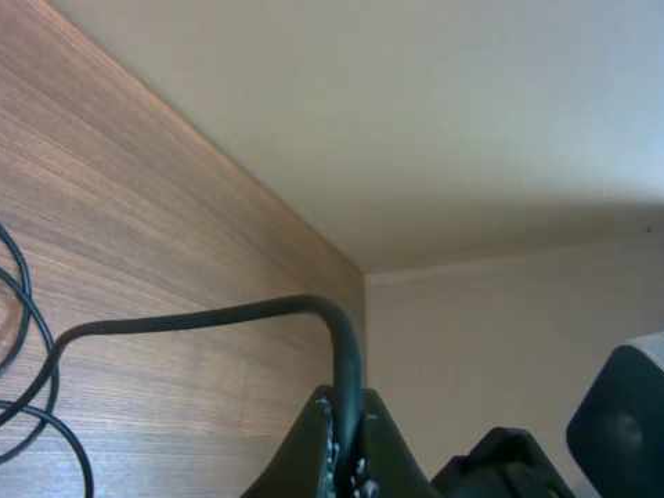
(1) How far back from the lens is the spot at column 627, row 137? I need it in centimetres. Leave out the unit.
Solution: 65.1
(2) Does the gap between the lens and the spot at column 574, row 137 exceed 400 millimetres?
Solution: yes
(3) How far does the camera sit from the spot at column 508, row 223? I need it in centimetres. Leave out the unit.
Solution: 89.8
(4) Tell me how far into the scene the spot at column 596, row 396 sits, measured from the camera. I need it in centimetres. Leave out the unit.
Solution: 11.1
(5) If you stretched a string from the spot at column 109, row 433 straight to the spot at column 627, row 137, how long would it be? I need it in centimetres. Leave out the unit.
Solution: 76.9
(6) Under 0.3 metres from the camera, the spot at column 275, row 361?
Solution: no
